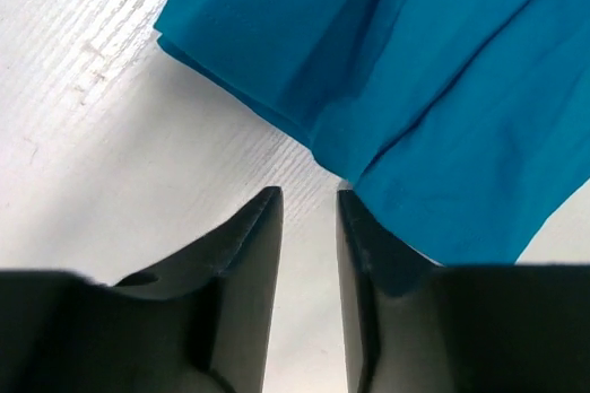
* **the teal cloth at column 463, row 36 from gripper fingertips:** 9.8 cm.
